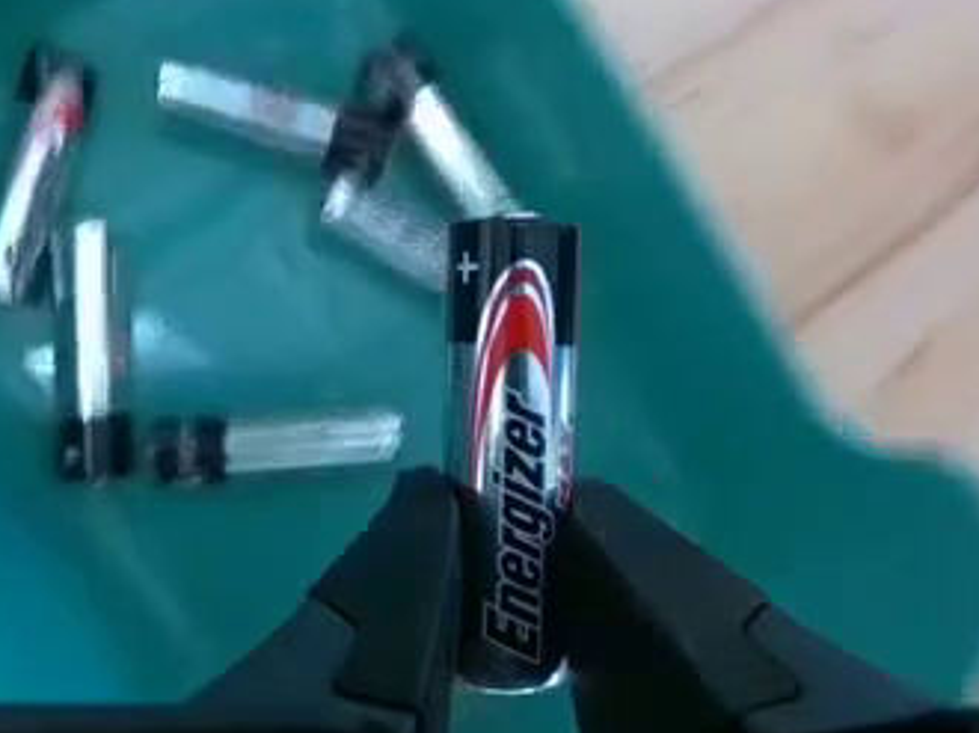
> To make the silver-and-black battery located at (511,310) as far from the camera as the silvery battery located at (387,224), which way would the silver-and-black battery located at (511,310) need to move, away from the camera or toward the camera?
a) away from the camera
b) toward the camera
a)
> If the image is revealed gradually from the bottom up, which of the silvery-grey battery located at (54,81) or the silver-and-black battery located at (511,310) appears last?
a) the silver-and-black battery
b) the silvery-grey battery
b)
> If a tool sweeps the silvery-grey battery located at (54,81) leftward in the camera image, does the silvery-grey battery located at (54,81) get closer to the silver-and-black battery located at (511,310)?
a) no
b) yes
a)
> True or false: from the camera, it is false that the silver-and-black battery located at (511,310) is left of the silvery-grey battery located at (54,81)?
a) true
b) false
a)
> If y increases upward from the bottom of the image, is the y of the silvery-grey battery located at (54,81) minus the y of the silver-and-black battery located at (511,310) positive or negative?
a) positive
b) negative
a)
